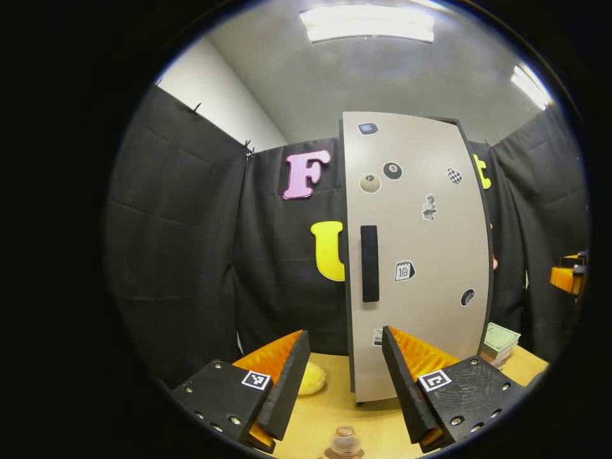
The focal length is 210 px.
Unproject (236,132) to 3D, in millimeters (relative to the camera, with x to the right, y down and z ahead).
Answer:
(-919, -1331, 2150)

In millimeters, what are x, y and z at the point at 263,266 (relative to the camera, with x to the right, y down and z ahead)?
(-243, 229, 1106)

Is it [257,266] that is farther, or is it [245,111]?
[245,111]

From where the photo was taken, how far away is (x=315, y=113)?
104.42 inches

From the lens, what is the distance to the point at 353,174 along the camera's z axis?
50.7 centimetres

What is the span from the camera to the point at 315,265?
99.5 centimetres

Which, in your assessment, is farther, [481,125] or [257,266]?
[481,125]

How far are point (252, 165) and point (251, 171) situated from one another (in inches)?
2.52

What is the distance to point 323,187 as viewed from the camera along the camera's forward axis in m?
1.141

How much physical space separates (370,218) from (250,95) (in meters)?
3.105

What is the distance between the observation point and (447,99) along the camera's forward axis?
1.688 metres

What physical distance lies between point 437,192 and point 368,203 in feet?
0.654

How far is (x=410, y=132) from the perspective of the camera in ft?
1.614

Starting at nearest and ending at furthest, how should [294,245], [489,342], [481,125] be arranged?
[489,342], [294,245], [481,125]

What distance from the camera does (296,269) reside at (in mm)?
1028

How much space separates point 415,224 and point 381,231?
9.2 centimetres

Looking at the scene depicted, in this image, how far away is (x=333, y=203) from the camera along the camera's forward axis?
1082mm

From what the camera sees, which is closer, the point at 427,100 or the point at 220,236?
the point at 220,236

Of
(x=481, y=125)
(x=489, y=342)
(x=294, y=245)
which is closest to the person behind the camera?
(x=489, y=342)

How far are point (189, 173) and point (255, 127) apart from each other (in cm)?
193.6

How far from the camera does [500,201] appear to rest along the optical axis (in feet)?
2.439

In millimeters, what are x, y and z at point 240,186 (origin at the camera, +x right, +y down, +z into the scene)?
(-501, -356, 1426)

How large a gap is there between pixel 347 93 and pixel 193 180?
7.890ft
